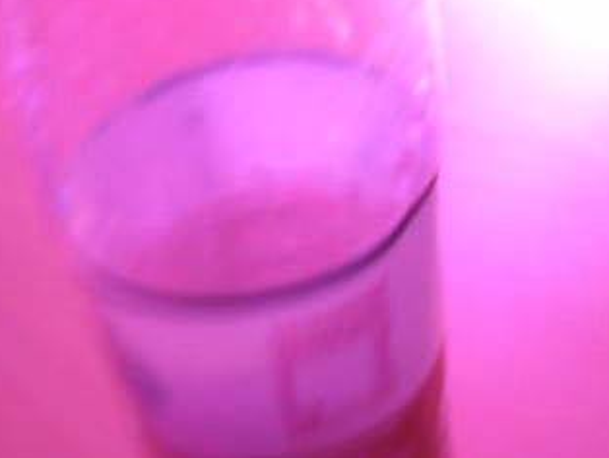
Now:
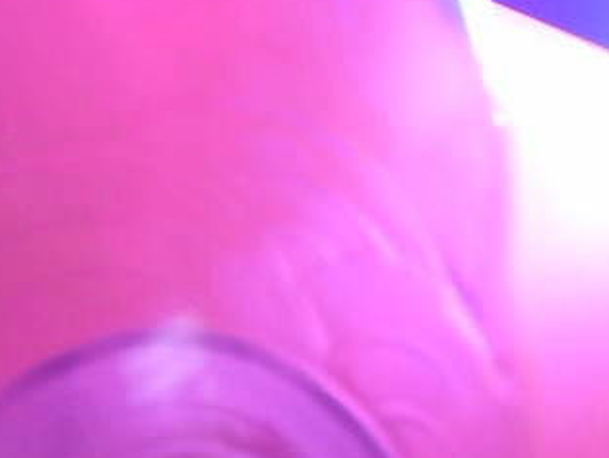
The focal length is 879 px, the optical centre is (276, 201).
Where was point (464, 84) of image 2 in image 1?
out of view
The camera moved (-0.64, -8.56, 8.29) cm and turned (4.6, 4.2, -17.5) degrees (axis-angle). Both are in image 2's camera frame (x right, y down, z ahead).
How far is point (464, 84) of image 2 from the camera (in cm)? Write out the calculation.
Match in image 1: out of view, so can't triangulate
Depth by eye ≈ 51.9 cm
